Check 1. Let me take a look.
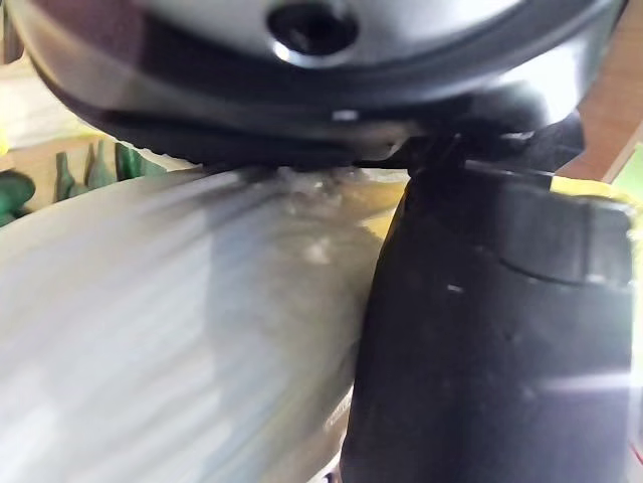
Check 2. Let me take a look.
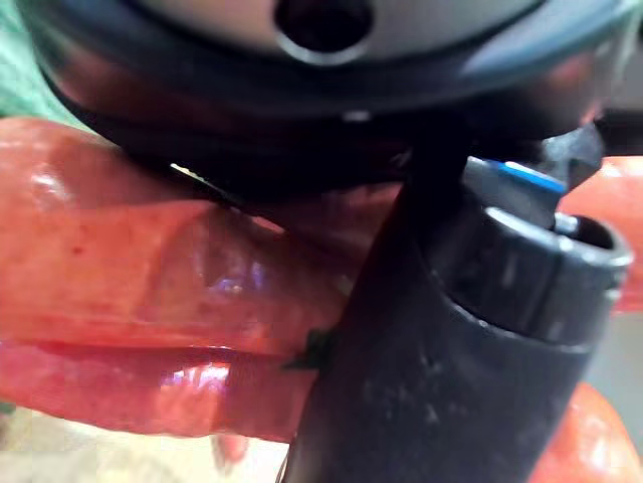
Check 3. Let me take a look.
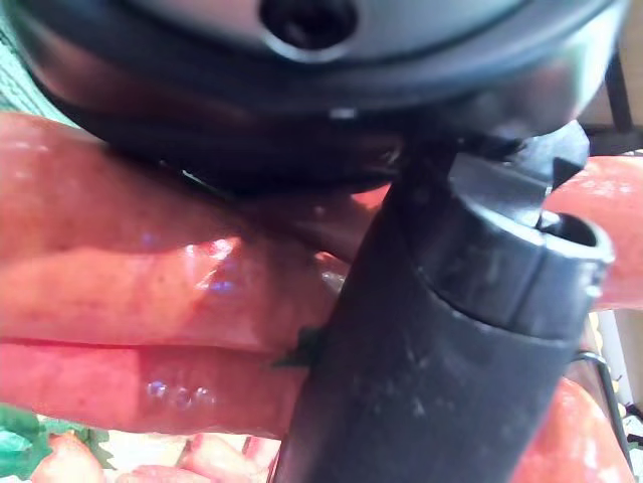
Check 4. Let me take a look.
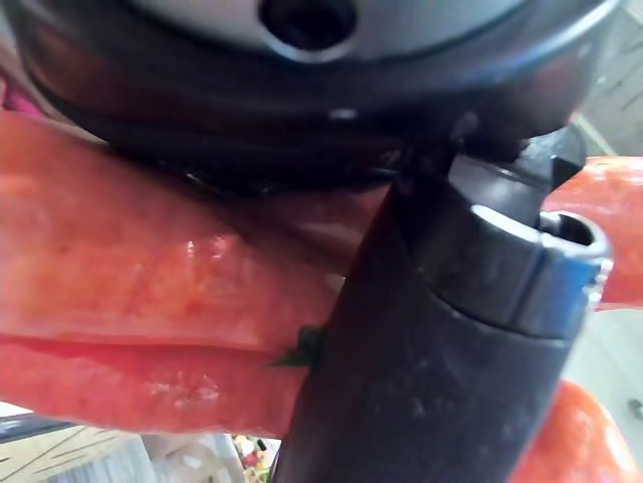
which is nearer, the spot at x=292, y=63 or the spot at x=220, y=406 spot at x=292, y=63
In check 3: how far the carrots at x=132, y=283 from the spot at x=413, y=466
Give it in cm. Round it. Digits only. 6
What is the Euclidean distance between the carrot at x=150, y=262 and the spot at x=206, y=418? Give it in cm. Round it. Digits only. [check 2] 4
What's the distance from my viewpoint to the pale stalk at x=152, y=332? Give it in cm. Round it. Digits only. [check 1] 6
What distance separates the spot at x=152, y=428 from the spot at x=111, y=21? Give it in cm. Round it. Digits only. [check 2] 7
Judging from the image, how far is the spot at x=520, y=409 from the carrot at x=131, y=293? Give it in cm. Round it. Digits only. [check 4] 7
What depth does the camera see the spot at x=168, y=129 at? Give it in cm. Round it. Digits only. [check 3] 5
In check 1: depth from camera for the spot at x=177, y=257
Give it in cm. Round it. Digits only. 7
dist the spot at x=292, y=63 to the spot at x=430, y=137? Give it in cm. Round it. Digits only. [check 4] 3
